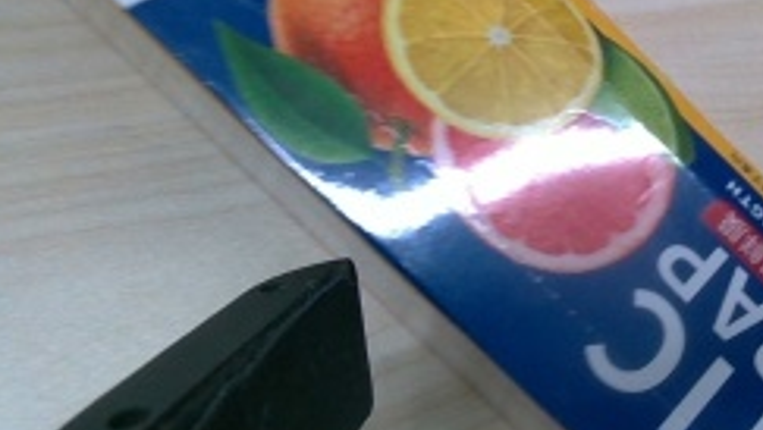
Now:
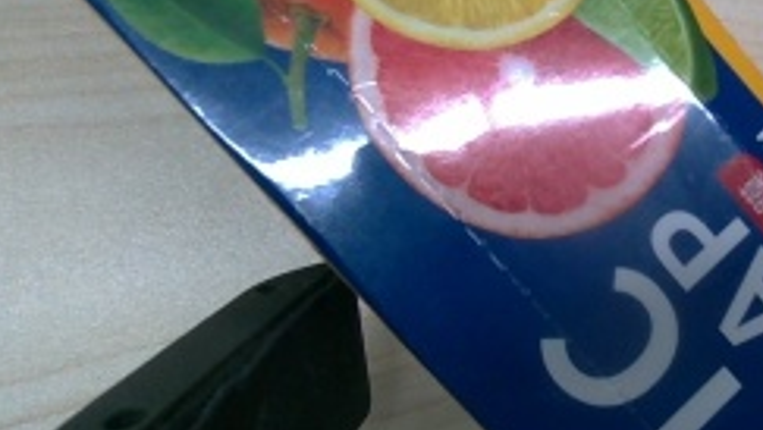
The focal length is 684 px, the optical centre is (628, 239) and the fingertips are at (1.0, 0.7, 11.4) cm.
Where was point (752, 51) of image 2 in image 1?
[713, 119]
